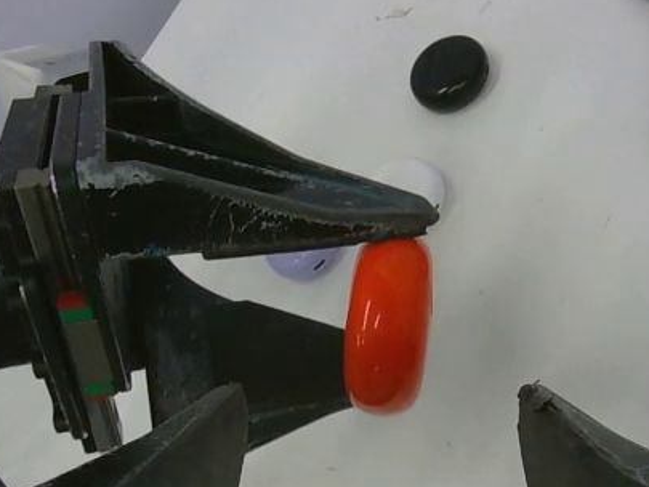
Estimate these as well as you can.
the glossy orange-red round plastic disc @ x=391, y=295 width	1.9 centimetres
